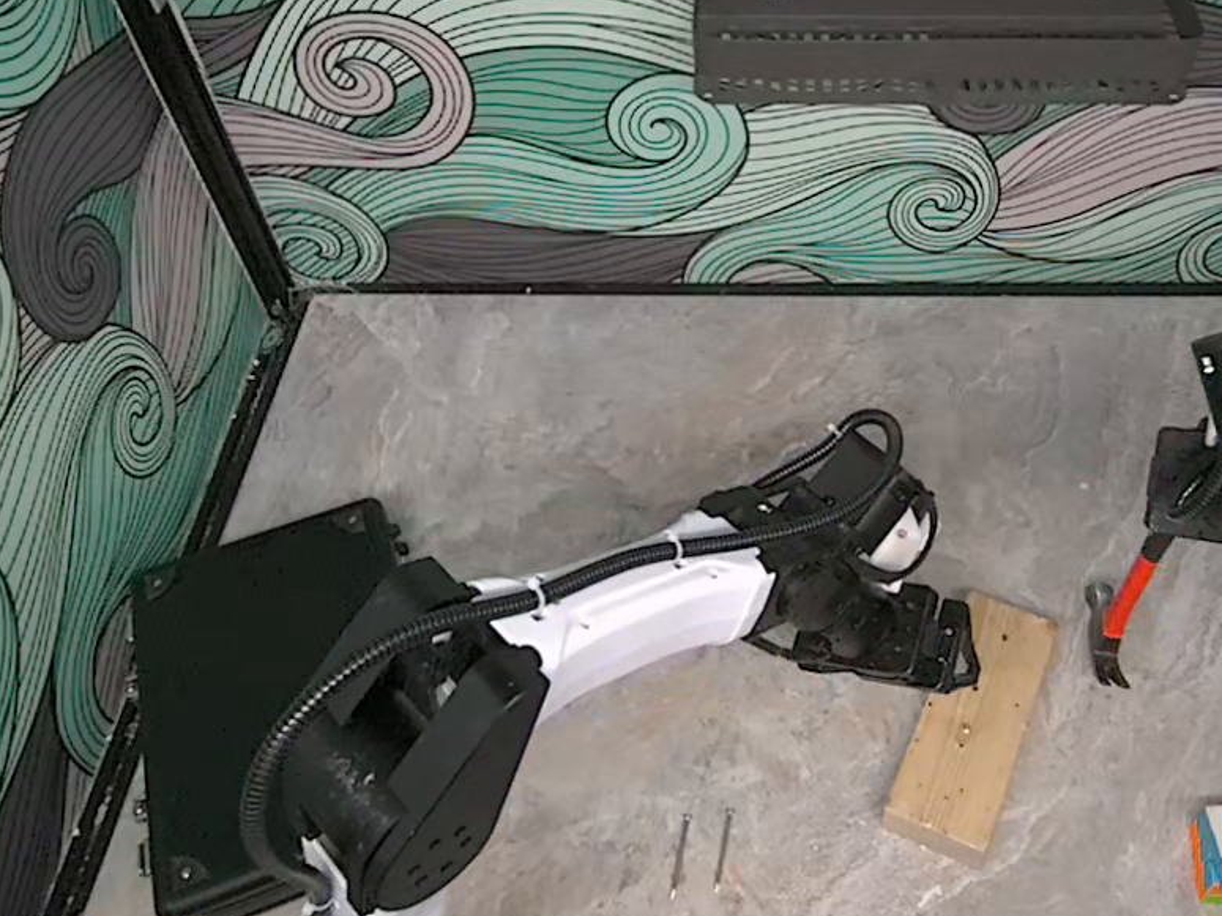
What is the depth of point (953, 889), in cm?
84.3
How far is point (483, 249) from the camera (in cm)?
124.4
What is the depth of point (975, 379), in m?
1.159
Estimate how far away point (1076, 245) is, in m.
1.242
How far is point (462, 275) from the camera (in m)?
1.263
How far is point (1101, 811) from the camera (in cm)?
87.8
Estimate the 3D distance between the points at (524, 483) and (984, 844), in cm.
52.1
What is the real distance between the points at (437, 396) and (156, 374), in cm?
24.9
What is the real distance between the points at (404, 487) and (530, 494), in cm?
11.8
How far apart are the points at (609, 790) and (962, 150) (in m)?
0.692
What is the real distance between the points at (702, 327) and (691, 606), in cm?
64.5
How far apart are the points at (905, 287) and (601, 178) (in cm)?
35.5
